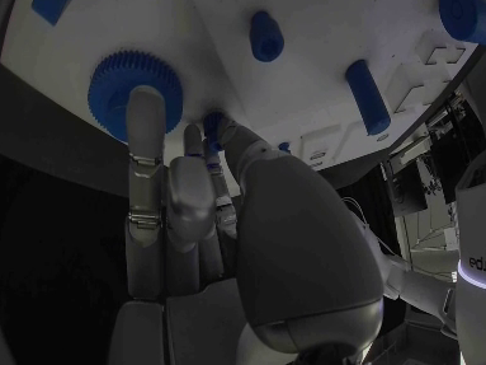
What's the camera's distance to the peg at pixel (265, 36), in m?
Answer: approximately 0.056 metres
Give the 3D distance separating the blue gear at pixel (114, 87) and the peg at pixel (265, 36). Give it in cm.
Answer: approximately 8.0 centimetres
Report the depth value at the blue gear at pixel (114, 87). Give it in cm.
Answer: approximately 6.9 centimetres
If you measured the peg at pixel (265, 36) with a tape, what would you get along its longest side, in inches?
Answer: approximately 0.8 inches
